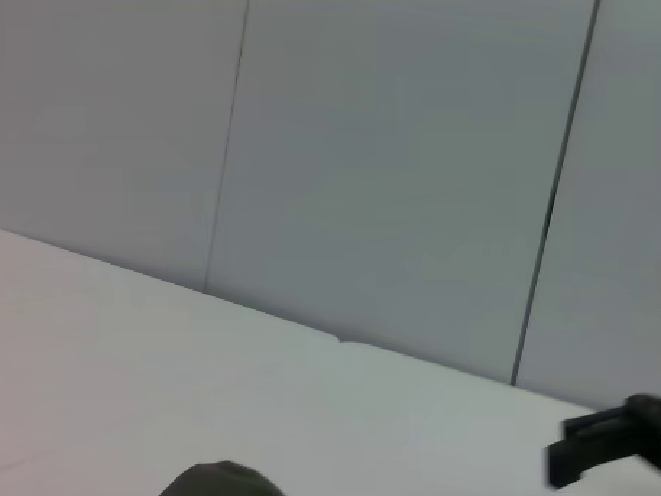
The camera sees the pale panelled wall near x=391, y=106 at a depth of 84.9 cm.
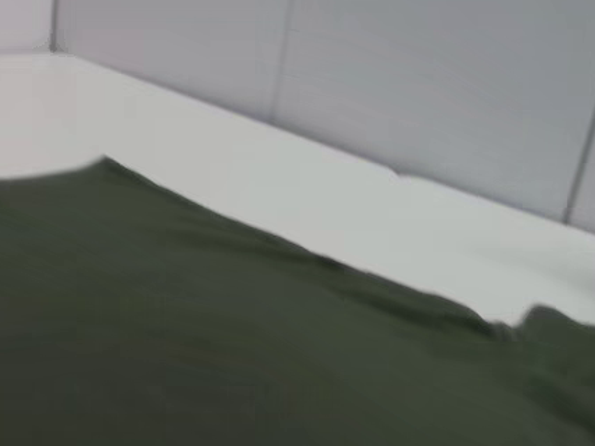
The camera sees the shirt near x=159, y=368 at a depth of 48.3 cm.
